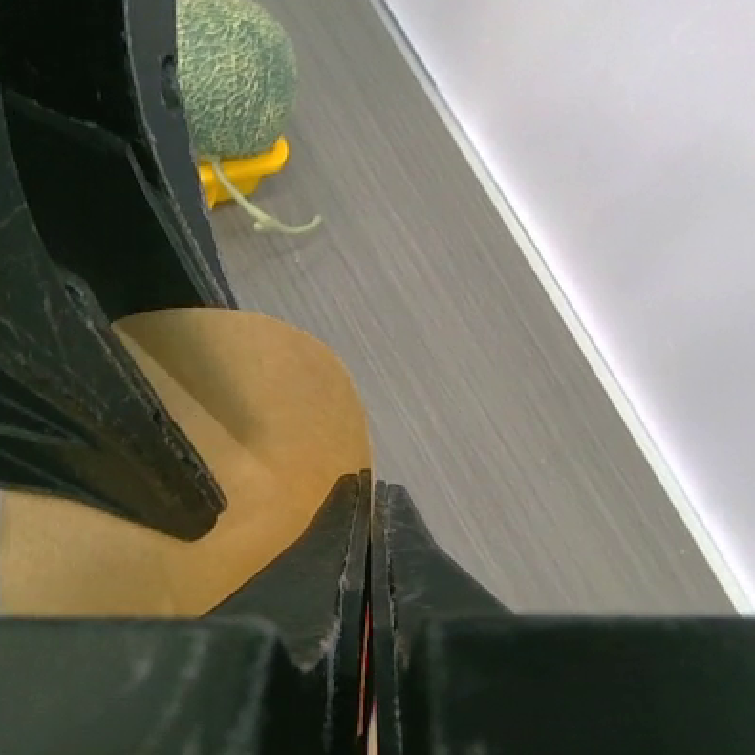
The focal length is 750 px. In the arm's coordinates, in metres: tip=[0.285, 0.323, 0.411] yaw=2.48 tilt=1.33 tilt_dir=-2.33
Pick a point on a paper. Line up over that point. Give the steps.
Paper: at (228, 465)
Spot straight below the gripper: (152, 673)
Gap right in the picture ≈ -0.026 m (measured parallel to the ground, though from here the point appears right of the landing spot)
Gap up in the picture ≈ 0.008 m
Picture right, in the arm's axes = (cos(yaw), sin(yaw)) = (cos(2.48), sin(2.48)) = (-0.789, 0.614)
Picture up, in the arm's axes = (-sin(yaw), cos(yaw)) = (-0.614, -0.789)
Move = gap right * picture right + gap up * picture up = -0.026 * (-0.789, 0.614) + 0.008 * (-0.614, -0.789) = (0.016, -0.022) m
New position = tip + move = (0.285, 0.323) + (0.016, -0.022) = (0.301, 0.301) m
Length of the move = sqrt(0.016^2 + (-0.022)^2) = 0.027 m
Lined up before the move (within 0.02 m)? 0.027 >= 0.02, so no
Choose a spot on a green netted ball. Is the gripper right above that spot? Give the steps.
Green netted ball: at (234, 71)
Spot straight below the gripper: (152, 673)
Gap right in the picture ≈ -0.015 m (measured parallel to the ground, though from here the point appears right of the landing spot)
Gap up in the picture ≈ 0.361 m
Picture right, in the arm's axes = (cos(yaw), sin(yaw)) = (cos(2.48), sin(2.48)) = (-0.789, 0.614)
Picture up, in the arm's axes = (-sin(yaw), cos(yaw)) = (-0.614, -0.789)
Move = gap right * picture right + gap up * picture up = -0.015 * (-0.789, 0.614) + 0.361 * (-0.614, -0.789) = (-0.210, -0.294) m
New position = tip + move = (0.285, 0.323) + (-0.210, -0.294) = (0.075, 0.029) m
Length of the move = sqrt((-0.210)^2 + (-0.294)^2) = 0.361 m
Lined up (within 0.02 m)? 0.361 >= 0.02, so no
